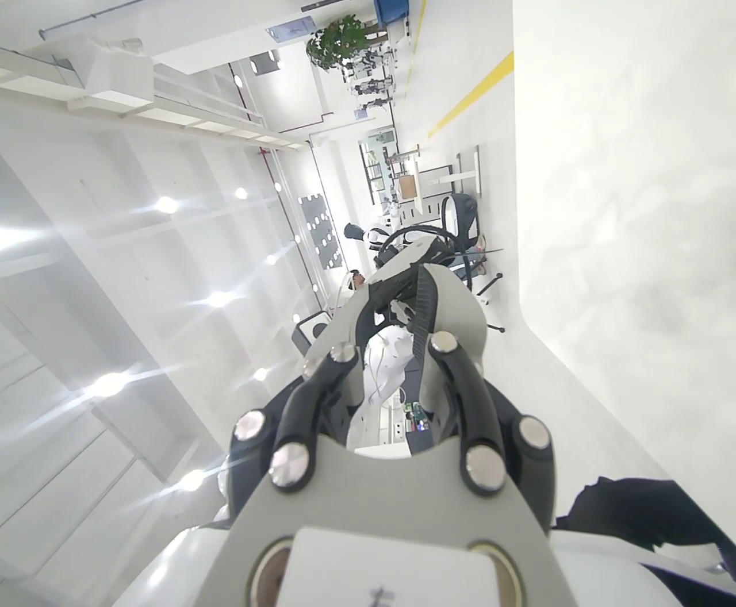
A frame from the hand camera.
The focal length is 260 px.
Q1. Estimate depth: pixel x=585, y=450.
A1. approx. 158.7 centimetres

Q2. In terms of distance from the camera, does pixel x=292, y=121 exceed pixel x=664, y=159? Return a boolean.
A2. true

Q3. Estimate the camera's range to pixel x=455, y=384.
A3. approx. 7.5 centimetres

Q4. Tell me which of pixel x=661, y=490 and pixel x=579, y=353 is more distant from the lens.
A4. pixel x=661, y=490

Q5. Work out how far pixel x=654, y=526 is from the camera's viewpoint.
A5. approx. 57.5 centimetres

